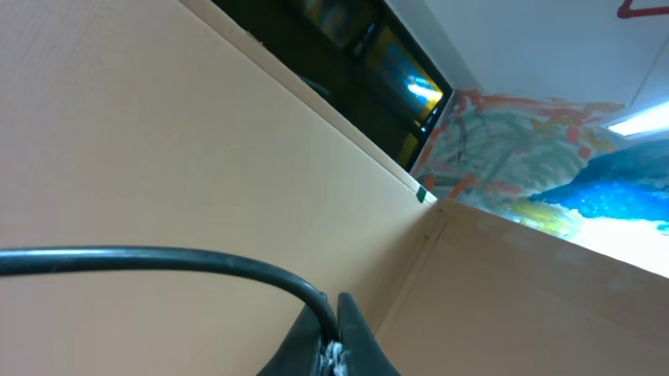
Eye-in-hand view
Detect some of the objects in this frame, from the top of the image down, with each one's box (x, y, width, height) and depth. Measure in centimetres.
beige partition panel: [0, 0, 430, 376], 50.7 cm
black framed window: [214, 0, 238, 170], 244.9 cm
fluorescent ceiling light: [408, 84, 35, 17], 288.1 cm
colorful painting: [412, 91, 212, 147], 255.0 cm
colorful painting: [530, 140, 139, 81], 191.0 cm
beige partition panel: [378, 202, 291, 174], 90.0 cm

